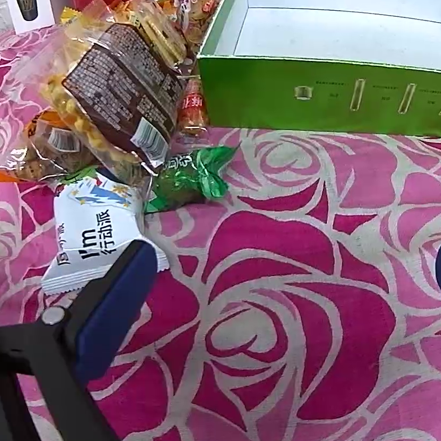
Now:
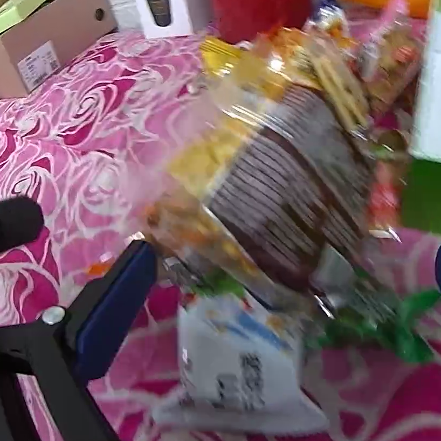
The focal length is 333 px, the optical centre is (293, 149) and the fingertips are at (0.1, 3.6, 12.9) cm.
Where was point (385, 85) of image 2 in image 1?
[197, 32]
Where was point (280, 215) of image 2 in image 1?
[105, 91]
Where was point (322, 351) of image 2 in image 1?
[158, 215]
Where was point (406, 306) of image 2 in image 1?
[201, 152]
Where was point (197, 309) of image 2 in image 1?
[65, 192]
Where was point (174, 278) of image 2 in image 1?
[50, 179]
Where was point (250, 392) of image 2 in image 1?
[104, 238]
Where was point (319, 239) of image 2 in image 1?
[134, 112]
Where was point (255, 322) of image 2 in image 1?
[105, 191]
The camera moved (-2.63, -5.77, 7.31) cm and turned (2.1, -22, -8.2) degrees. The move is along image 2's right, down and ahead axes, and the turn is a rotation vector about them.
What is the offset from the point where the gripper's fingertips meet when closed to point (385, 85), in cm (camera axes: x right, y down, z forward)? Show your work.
Match in image 1: (197, 32)
Lens distortion: too large to triangulate
Depth ≈ 23.7 cm
Right of the camera ≈ 6.8 cm
Down from the camera ≈ -4.7 cm
Offset = (right, down, depth) - fingertips = (6.8, -4.7, 23.7) - (0.1, 3.6, 12.9) = (6.7, -8.3, 10.8) cm
Is that point where the fingertips would close? no
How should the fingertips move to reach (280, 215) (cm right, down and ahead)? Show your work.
Match in image 1: (105, 91)
Lens distortion: too large to triangulate
Depth ≈ 11.4 cm
Right of the camera = (x - centre x) × depth / focal length = (280 - 293) × 11.4 / 333 = -0.4 cm
Down from the camera = (y - centre y) × depth / focal length = (215 - 149) × 11.4 / 333 = 2.3 cm
Offset = (right, down, depth) - fingertips = (-0.4, 2.3, 11.4) - (0.1, 3.6, 12.9) = (-0.5, -1.3, -1.5) cm
Is that point where the fingertips would close? maybe
